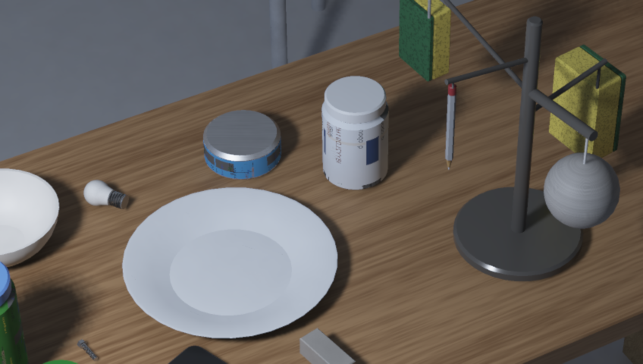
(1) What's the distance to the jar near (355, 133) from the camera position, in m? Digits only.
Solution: 1.94
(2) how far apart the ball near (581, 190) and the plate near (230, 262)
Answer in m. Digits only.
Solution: 0.38
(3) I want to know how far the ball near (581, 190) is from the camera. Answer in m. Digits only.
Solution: 1.77
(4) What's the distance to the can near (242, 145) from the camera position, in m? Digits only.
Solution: 2.01
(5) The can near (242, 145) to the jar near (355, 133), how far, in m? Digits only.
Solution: 0.14
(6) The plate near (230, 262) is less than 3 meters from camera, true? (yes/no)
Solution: Yes
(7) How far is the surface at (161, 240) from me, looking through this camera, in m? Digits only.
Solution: 1.93
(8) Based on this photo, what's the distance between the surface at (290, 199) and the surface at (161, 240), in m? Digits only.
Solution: 0.14
